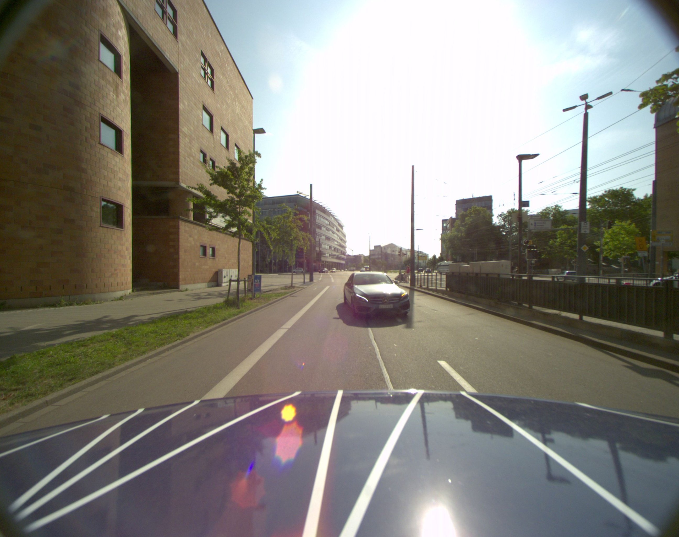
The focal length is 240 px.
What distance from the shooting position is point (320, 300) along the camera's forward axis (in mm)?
12720

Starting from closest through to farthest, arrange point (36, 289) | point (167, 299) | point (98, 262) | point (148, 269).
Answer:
point (36, 289)
point (98, 262)
point (167, 299)
point (148, 269)

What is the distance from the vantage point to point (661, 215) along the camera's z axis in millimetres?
29192

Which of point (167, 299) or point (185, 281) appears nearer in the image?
point (167, 299)

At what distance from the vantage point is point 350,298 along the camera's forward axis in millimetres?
8318

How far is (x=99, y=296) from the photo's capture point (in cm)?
959

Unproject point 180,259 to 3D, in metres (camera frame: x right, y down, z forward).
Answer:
(-9.67, -0.72, 14.34)

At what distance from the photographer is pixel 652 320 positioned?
398 cm

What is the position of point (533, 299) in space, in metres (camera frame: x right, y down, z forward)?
(5.30, 0.79, 6.55)

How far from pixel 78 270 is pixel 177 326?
5.85 meters

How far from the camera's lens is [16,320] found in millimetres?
6922

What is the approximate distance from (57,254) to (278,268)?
70.1 m

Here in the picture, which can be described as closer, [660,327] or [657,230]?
[660,327]

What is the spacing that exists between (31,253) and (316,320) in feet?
32.1

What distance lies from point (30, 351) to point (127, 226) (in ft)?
28.4

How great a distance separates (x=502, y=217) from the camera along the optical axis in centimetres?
7441

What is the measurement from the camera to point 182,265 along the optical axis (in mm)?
14577

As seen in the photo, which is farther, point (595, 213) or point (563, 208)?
point (563, 208)

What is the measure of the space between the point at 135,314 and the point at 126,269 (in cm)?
428

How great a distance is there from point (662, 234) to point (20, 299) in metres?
50.2

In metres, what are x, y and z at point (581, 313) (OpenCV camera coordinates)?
(5.27, 0.92, 5.22)

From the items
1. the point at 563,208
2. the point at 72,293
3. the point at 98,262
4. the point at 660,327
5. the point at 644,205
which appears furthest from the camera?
the point at 563,208

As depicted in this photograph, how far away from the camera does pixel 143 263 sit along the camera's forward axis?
560 inches
